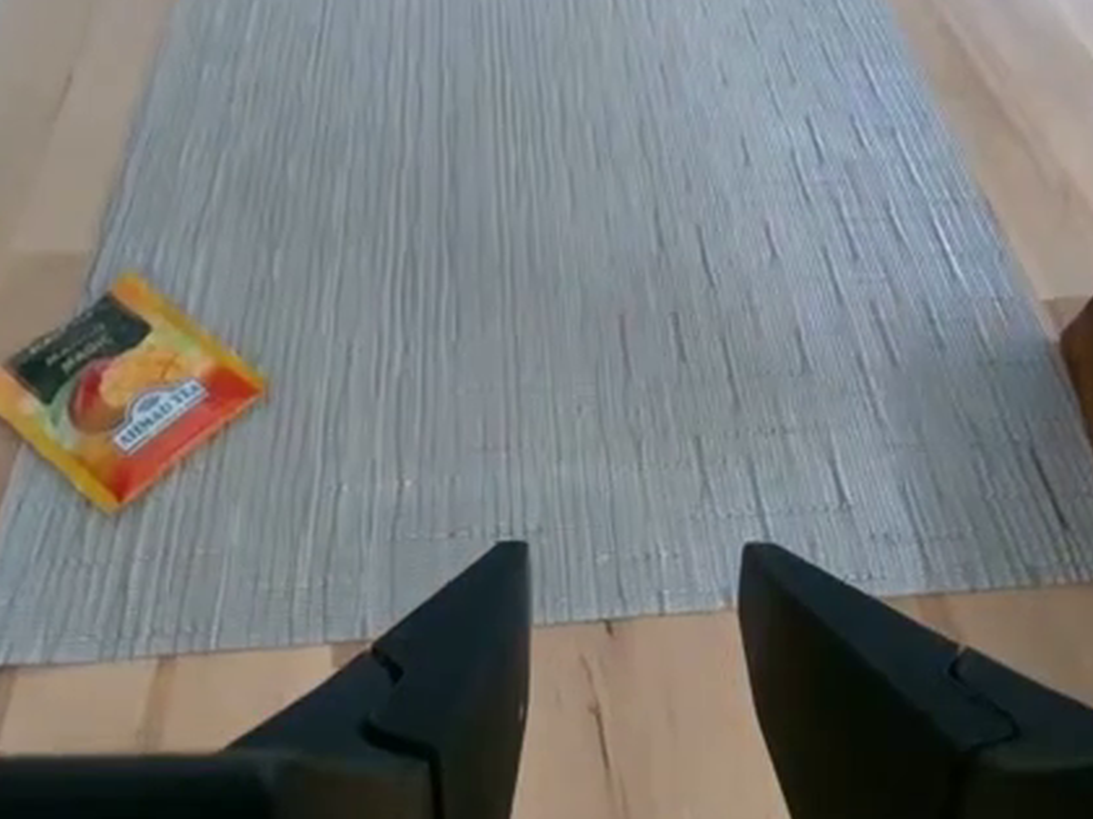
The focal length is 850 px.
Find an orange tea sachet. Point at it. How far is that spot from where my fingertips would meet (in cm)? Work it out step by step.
Where the fingertips would meet: at (656, 574), depth ≈ 10.9 cm
Orange tea sachet: at (118, 391), depth ≈ 28.2 cm
Ahead = object depth - fingertip depth = 28.2 - 10.9 = 17.3 cm
Right of the fingertips ≈ -16.3 cm
Down from the fingertips ≈ -3.2 cm
Straight-line distance = √(ahead² + right² + down²) = √(17.3² + (-16.3)² + (-3.2)²) = 24.0 cm
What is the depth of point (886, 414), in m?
0.29
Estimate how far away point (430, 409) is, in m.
0.29
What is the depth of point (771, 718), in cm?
9.4
